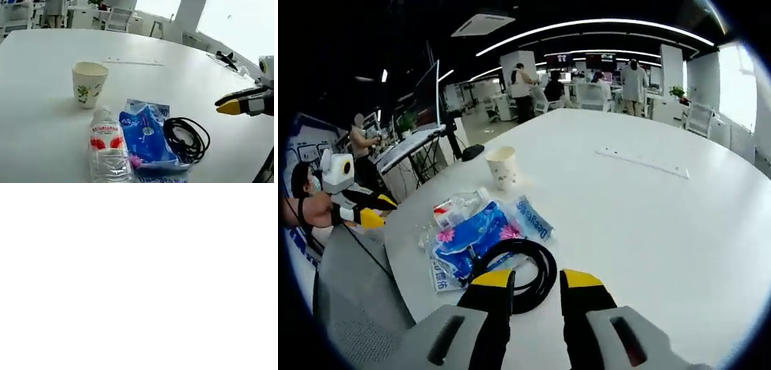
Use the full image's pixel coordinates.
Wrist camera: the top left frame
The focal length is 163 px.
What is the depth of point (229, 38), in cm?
216.5
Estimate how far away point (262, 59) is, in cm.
22.6
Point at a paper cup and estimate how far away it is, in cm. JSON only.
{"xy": [89, 83], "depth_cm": 29.2}
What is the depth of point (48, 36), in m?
0.70
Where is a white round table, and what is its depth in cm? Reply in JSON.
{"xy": [25, 133], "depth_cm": 24.1}
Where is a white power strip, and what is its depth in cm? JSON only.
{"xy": [133, 62], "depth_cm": 62.9}
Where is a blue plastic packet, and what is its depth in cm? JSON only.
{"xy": [148, 136], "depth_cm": 28.0}
